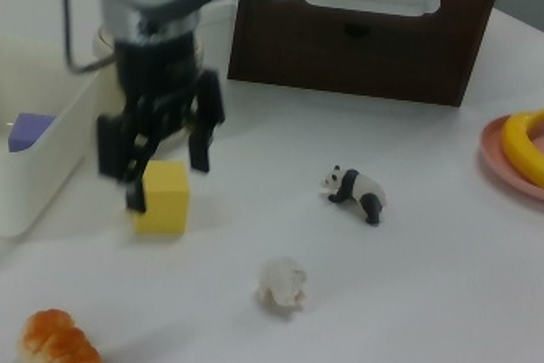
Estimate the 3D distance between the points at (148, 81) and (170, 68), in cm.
2.3
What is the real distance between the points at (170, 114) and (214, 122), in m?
0.082
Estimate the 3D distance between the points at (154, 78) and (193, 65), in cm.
4.0
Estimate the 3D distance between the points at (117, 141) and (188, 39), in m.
0.109
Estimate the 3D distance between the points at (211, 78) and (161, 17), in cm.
22.3
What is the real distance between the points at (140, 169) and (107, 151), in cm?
3.6
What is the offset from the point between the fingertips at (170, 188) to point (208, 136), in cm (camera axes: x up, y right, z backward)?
5.0, 3.6, -0.4
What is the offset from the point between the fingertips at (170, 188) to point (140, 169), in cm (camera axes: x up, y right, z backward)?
2.1, -2.9, 5.9
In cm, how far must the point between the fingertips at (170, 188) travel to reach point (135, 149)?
7.5
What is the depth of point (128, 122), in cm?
88.5
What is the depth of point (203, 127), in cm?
95.2
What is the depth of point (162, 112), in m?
0.895
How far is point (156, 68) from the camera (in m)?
0.862
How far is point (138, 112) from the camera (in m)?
0.884
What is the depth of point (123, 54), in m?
0.873
